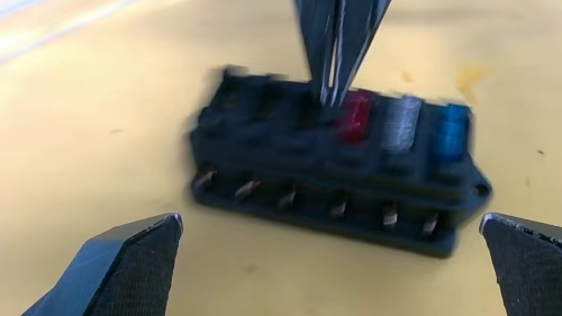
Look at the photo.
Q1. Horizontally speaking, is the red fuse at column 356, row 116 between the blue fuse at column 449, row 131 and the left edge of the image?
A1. yes

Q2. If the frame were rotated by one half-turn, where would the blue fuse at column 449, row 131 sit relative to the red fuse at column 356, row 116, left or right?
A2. left

